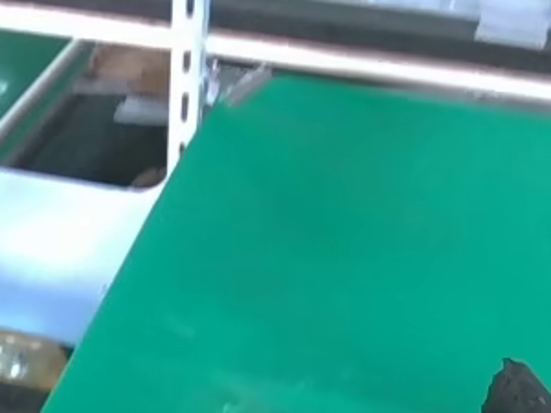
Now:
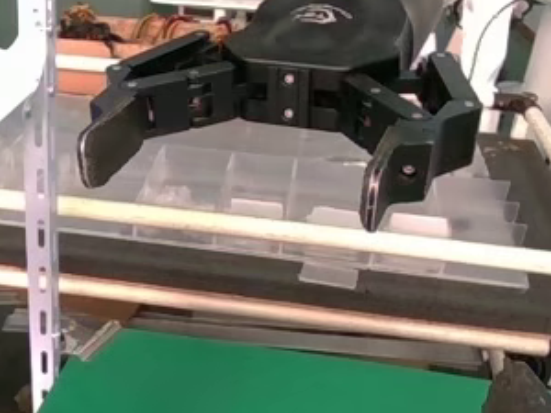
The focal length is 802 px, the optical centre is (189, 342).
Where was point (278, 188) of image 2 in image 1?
out of view
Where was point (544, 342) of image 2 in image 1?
out of view
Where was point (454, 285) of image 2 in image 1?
out of view
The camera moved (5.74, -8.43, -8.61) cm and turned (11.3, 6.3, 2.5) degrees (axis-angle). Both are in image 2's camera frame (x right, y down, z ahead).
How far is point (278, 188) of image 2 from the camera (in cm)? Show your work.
Same point in image 1: out of view, so can't triangulate
Estimated depth ~ 119.3 cm
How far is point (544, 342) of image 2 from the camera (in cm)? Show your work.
Same point in image 1: out of view, so can't triangulate
Estimated depth ~ 96.1 cm
